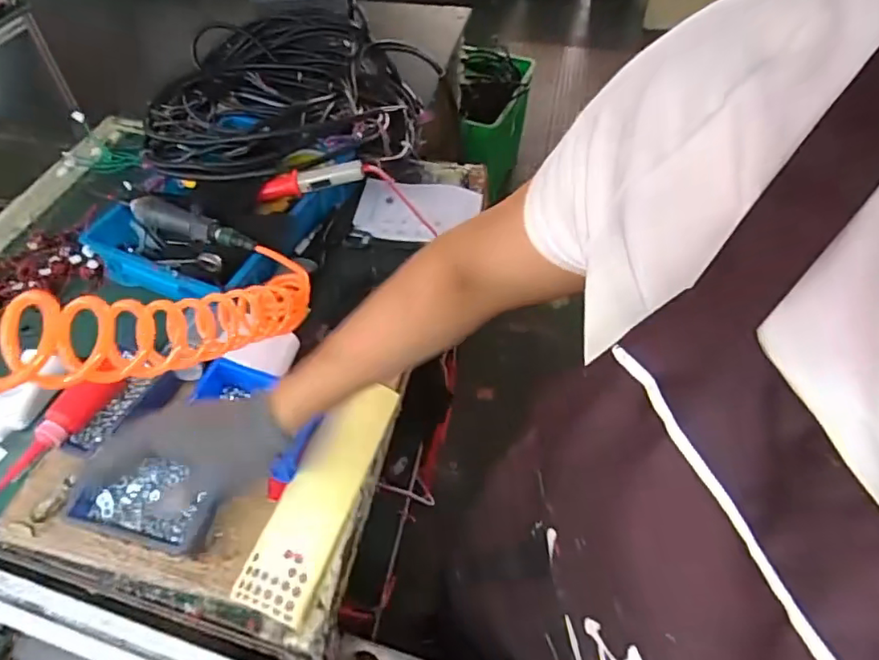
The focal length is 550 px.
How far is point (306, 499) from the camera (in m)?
0.595
